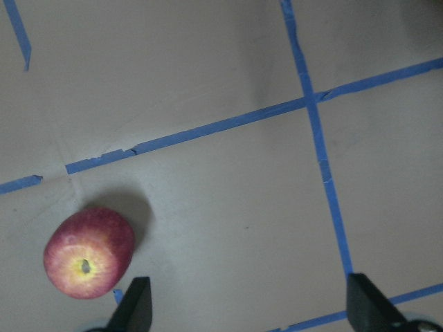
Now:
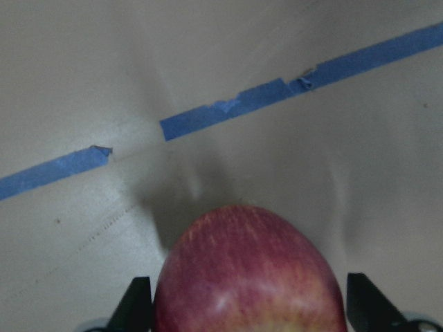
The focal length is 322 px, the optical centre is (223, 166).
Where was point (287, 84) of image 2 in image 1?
[124, 151]
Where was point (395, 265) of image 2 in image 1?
[184, 243]
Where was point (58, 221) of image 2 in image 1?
[15, 210]
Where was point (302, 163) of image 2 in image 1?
[133, 188]
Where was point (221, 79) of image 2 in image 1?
[93, 148]
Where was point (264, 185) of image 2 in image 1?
[115, 198]
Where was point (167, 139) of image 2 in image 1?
[68, 173]
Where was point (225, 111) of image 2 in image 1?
[95, 162]
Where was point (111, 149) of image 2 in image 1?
[42, 177]
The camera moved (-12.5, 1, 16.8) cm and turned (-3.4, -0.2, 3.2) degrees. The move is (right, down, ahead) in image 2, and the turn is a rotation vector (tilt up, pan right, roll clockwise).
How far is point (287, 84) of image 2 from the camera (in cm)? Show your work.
Same point in image 1: (124, 151)
Lens distortion: small
With the camera's turn undone = (124, 151) rotated by (3.4, 0.2, -3.2) degrees = (124, 137)
Shift in x = 124 − 287 = -163 px
Pixels from centre = 124 − 223 = -99 px
Depth = (focal length × move right − pixels from centre × move ahead) / shift = (322 × (-12.5) − (-99) × 16.8) / (-163) = (-4025 − (-1663.2)) / (-163) = -2361.8 / (-163) = 14.5 cm
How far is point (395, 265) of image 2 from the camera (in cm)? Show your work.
Same point in image 1: (184, 243)
Lens distortion: small
With the camera's turn undone = (184, 243) rotated by (3.4, 0.2, -3.2) degrees = (189, 225)
Shift in x = 189 − 395 = -206 px
Pixels from centre = 189 − 223 = -34 px
Depth = (focal length × move right − pixels from centre × move ahead) / shift = (322 × (-12.5) − (-34) × 16.8) / (-206) = (-4025 − (-571.2)) / (-206) = -3453.8 / (-206) = 16.8 cm
